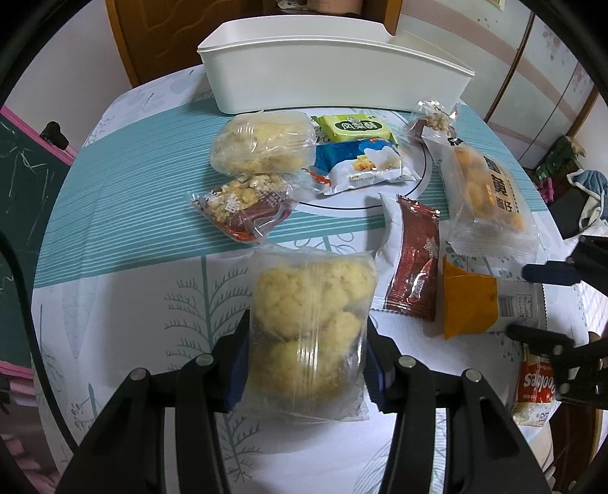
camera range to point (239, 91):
0.177 m.
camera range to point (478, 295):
0.114 m.
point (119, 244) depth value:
0.143 m.
